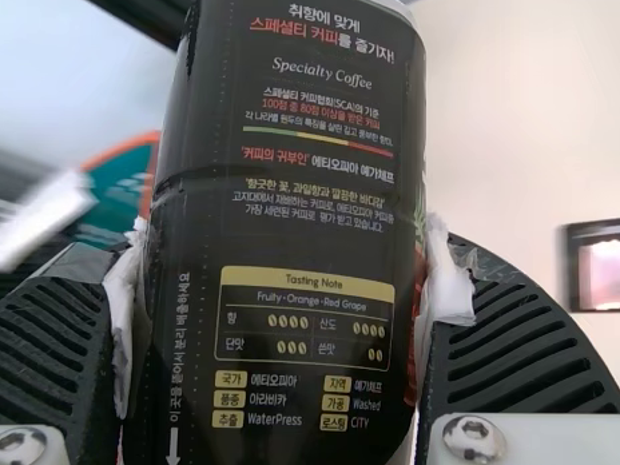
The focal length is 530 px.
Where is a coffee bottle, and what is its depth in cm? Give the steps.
Position in the image: (287, 225)
Edge pixels: (151, 213), (424, 238)
Apparent size = √((424 − 151)² + (238 − 213)²) = 274 px
True size ≈ 5.2 cm
Distance from the camera = focal length × true size / apparent size = 530 × 5.2 / 274 = 10.1 cm
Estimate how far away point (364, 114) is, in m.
0.100
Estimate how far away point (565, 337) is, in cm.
8.3
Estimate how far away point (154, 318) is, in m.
0.093
